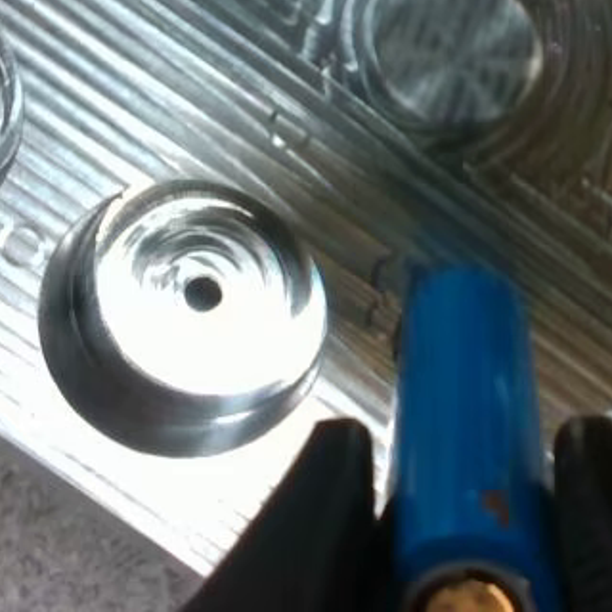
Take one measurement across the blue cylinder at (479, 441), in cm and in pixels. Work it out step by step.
Real size ~ 1.5 cm
Endpoints: (395, 450), (541, 436)
Size in the image = sqrt((541 - 395)**2 + (450 - 436)**2) = 147 px
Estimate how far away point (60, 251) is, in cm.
16.9
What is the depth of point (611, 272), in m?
0.169
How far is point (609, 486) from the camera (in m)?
0.093
